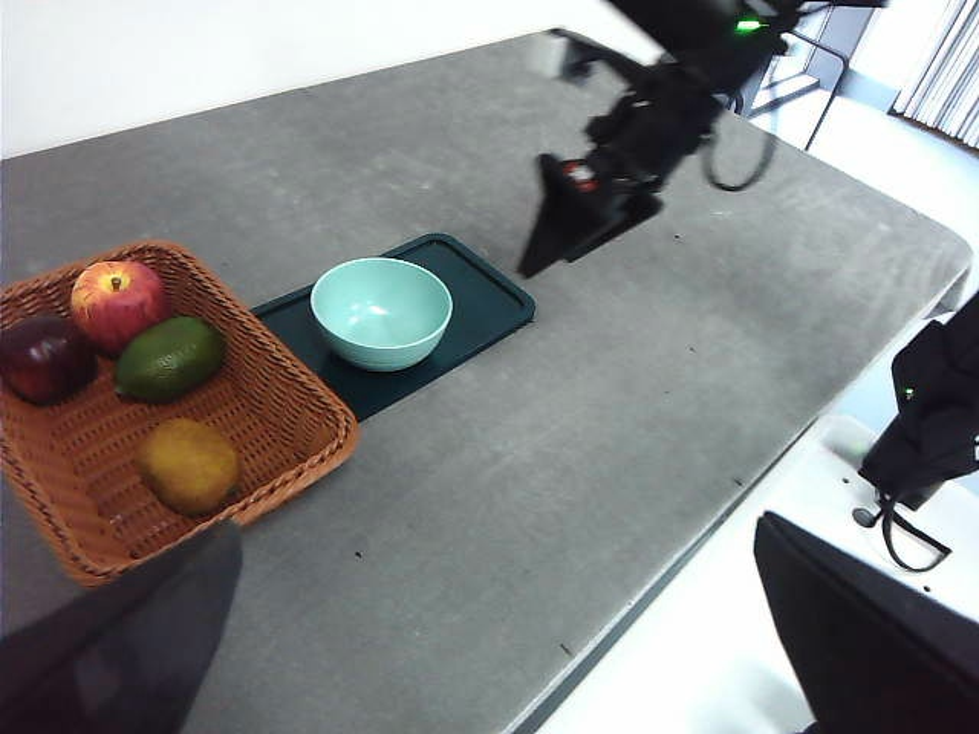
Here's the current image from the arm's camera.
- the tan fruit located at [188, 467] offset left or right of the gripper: Left 20.9 centimeters
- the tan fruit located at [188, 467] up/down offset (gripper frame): Down 15.4 centimeters
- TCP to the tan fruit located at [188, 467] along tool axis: 30.8 centimeters
